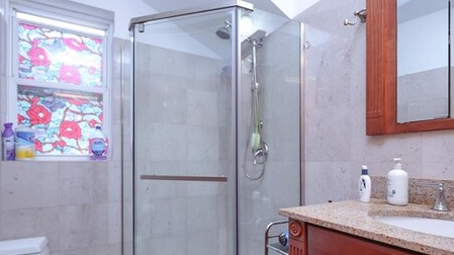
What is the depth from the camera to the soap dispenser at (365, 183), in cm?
116.6
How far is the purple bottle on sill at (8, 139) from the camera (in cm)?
168.6
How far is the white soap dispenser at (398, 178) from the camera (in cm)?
106.8
